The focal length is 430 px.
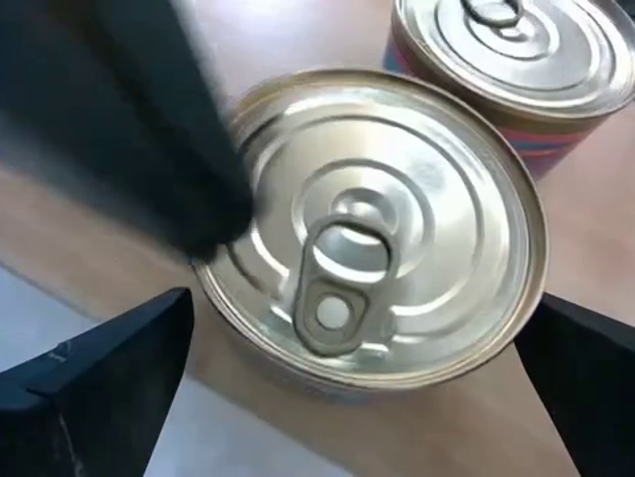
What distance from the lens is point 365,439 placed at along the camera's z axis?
117 mm

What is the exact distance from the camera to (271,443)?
11.5 centimetres

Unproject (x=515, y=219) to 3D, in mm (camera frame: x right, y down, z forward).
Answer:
(45, -4, 96)

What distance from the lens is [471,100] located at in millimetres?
132

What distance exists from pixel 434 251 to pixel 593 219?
0.352 ft

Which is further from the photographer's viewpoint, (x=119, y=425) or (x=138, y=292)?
(x=138, y=292)

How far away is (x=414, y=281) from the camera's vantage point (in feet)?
0.286

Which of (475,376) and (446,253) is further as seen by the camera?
(475,376)

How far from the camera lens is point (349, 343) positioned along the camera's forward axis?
3.13 inches

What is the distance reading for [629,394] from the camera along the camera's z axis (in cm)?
7.1

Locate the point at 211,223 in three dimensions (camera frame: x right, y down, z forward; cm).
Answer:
(-1.4, -0.2, 5.7)

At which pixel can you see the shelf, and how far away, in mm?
(12, 210), 138 mm

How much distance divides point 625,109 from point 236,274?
0.657ft

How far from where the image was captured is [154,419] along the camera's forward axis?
0.085 meters

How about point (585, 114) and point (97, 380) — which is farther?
point (585, 114)

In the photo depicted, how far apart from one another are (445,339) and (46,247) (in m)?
0.121

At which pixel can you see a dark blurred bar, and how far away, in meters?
(151,159), 0.051 meters

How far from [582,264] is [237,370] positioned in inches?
4.89

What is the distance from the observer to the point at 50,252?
0.133 m
